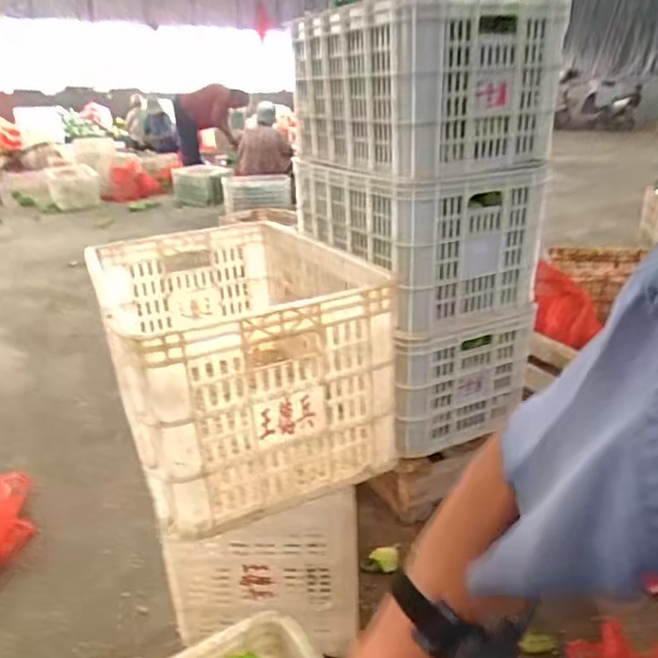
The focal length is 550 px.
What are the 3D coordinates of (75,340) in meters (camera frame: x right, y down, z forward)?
(-0.894, 0.042, 1.941)

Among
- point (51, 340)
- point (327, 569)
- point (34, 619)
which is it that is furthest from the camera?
point (51, 340)

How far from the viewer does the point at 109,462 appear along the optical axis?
1.390 meters

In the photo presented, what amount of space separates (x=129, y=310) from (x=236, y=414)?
0.468 m

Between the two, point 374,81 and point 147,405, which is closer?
point 147,405

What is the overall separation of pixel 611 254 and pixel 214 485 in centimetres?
206.7

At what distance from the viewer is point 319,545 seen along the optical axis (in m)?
0.797

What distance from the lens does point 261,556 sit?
805 mm

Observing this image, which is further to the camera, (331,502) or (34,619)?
(34,619)

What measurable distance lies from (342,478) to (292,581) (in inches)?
7.80

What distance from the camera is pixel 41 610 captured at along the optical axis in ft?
3.206

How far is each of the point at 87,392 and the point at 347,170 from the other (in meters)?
1.086

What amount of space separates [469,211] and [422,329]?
235 millimetres

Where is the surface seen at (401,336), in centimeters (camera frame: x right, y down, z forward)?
(13.4, 1.3, 102.0)

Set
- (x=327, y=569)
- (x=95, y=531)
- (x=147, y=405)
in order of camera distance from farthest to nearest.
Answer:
1. (x=95, y=531)
2. (x=327, y=569)
3. (x=147, y=405)

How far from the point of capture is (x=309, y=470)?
750 mm

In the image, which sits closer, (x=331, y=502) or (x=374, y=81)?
(x=331, y=502)

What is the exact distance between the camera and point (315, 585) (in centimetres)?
82.9

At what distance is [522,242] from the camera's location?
1.109m

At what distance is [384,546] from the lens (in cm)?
106.7

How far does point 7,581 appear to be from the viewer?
3.424 ft

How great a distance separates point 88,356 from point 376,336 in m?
1.434

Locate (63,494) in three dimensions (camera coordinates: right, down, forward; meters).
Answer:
(-0.607, 0.379, 1.261)
